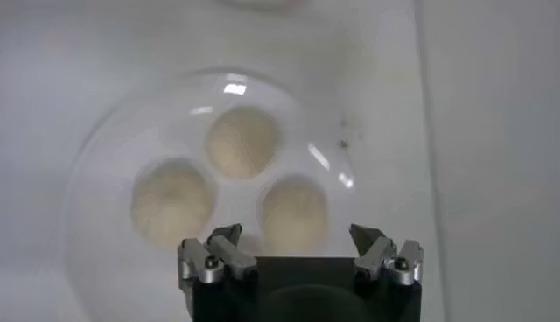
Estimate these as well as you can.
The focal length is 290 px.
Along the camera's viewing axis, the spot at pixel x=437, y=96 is 41.1 centimeters out.
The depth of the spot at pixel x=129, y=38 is 32.0 centimeters.
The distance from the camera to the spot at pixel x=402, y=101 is 39.7 centimeters.
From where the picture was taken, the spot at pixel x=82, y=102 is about 30.0 centimeters away.
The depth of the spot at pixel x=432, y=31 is 42.4 centimeters.
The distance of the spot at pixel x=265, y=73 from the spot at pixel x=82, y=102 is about 20.2 centimeters.
